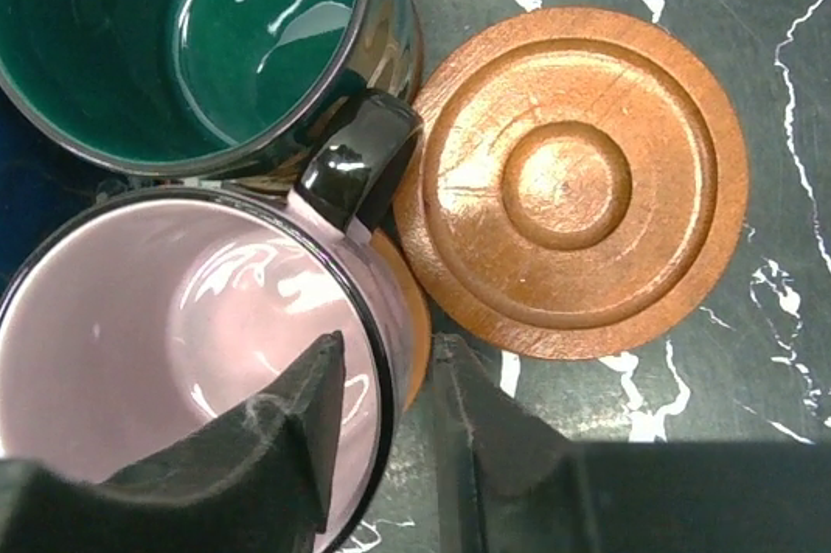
gripper left of the dark green cup at (188,14)? Return JSON.

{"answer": false}

Look at the coaster at (572,199): is the dark green cup at (188,14) to its left or its right in the photo? Return JSON.

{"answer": "left"}

In the photo, is the coaster at (572,199) right or left of the mauve-pink cup at (188,285)? Return JSON.

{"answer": "right"}

which way does the mauve-pink cup at (188,285) move in the image to get to the coaster at (572,199), up or down? Return JSON.

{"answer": "up"}

